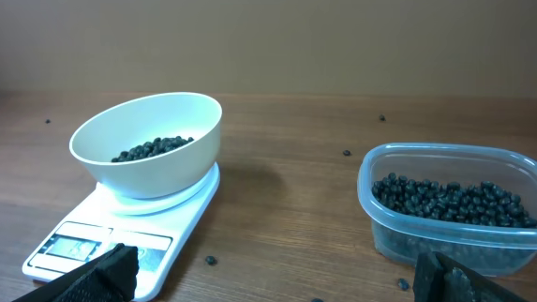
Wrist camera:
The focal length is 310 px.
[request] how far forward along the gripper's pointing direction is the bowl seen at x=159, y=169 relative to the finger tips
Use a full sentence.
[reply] Along the gripper's pointing direction, the bowl seen at x=159, y=169 lies ahead of the fingertips by 19.0 cm.
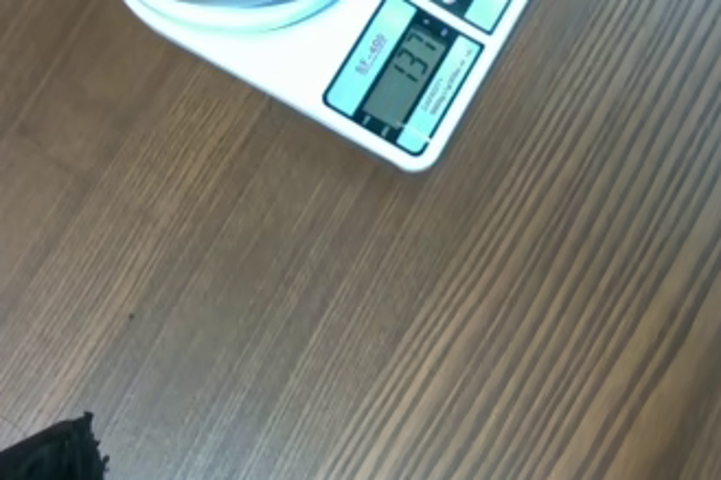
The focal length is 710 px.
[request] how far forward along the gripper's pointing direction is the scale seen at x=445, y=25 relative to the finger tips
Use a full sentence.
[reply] Along the gripper's pointing direction, the scale seen at x=445, y=25 lies ahead of the fingertips by 28.5 cm.
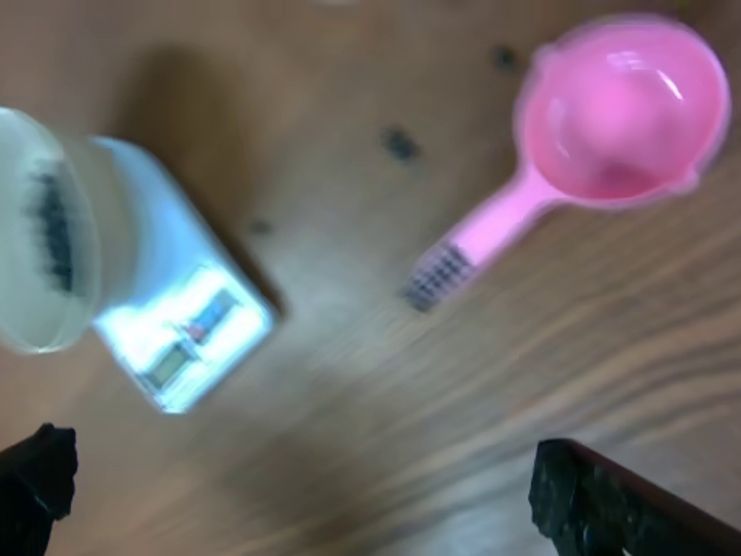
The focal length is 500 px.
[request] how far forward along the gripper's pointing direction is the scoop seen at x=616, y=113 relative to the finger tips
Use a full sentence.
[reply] Along the gripper's pointing direction, the scoop seen at x=616, y=113 lies ahead of the fingertips by 15.2 cm.
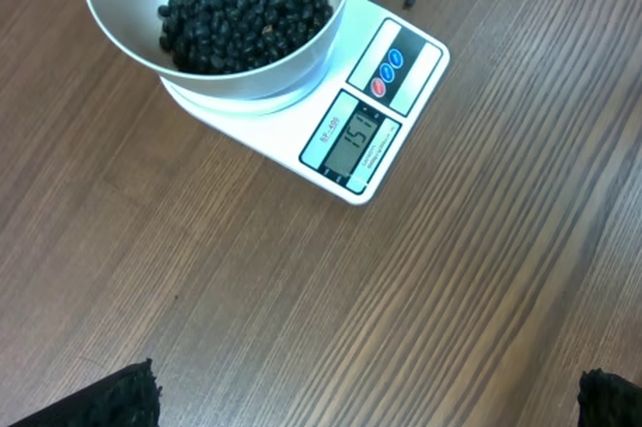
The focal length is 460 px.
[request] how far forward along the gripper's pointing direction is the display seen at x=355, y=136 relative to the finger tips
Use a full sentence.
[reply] Along the gripper's pointing direction, the display seen at x=355, y=136 lies ahead of the fingertips by 27.4 cm.
